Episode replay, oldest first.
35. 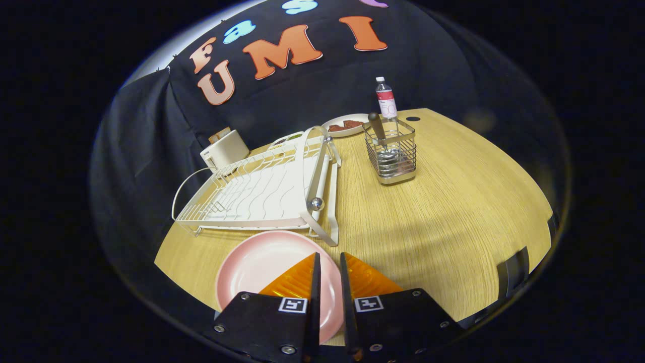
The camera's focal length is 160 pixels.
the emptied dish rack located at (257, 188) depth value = 39.4 cm
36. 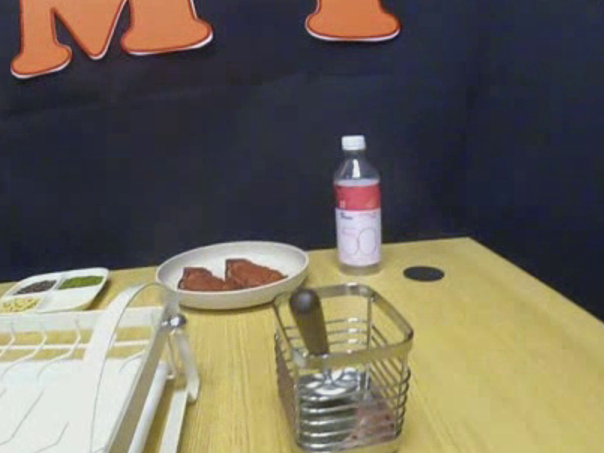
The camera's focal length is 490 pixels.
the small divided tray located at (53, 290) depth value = 59.4 cm
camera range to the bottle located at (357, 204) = 58.6 cm
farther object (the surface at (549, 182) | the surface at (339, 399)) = the surface at (549, 182)
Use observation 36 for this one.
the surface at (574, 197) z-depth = 79.7 cm
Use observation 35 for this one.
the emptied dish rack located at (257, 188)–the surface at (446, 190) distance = 41.2 cm
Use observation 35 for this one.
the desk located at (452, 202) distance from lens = 19.1 cm
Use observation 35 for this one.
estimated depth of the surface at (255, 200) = 35.9 cm
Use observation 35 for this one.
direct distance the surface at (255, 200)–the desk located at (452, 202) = 39.2 cm
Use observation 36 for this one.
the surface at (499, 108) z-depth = 76.0 cm
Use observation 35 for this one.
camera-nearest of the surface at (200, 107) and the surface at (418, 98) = the surface at (418, 98)
